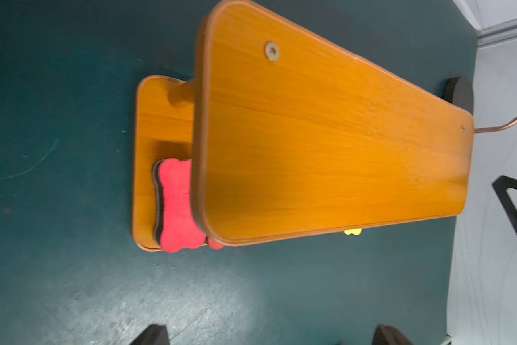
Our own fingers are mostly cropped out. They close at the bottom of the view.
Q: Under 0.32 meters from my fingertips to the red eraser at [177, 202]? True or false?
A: True.
